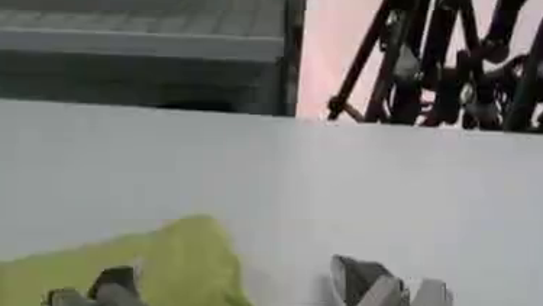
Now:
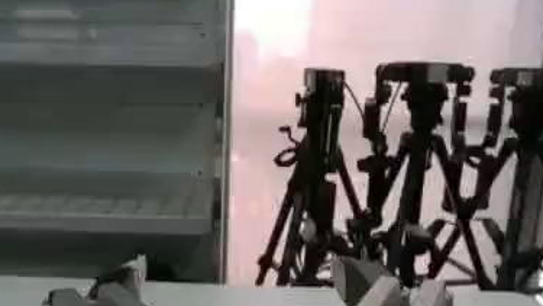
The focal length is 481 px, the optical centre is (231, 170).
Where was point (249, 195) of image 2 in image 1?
[324, 20]
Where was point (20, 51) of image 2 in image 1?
out of view
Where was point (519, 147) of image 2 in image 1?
out of view
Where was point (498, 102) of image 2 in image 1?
out of view
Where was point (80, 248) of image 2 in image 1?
[119, 82]
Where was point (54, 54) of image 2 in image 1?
out of view
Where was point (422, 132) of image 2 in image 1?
out of view
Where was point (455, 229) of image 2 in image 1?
out of view
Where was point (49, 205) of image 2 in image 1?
[77, 22]
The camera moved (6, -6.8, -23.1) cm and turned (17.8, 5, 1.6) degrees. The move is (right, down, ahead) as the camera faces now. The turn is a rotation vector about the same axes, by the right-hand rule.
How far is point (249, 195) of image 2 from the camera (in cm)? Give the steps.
Match in image 1: (324, 20)
Lens distortion: small
Without the rotation = (324, 20) rotated by (-17.8, -5, -1.6) degrees = (276, 173)
Disparity in x = 276 - 249 = 27 px
Pixels from centre = 276 - 231 = 45 px
Depth = (focal length · move right - pixels from centre · move ahead) / disparity = (481 · 6 - 45 · (-23.1)) / 27 = (2886 - (-1039.5)) / 27 = 3925.5 / 27 = 145.4 cm
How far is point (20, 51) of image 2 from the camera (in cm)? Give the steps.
Match in image 1: out of view, so can't triangulate
Estimated depth ≈ 99.4 cm
